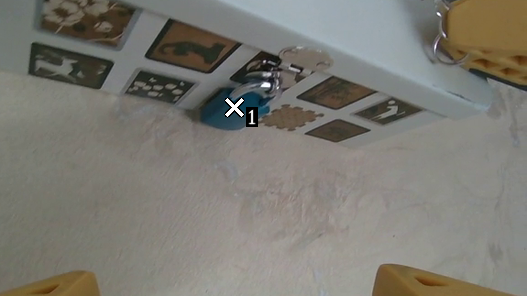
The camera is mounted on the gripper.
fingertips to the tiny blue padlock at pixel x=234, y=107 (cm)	8.6
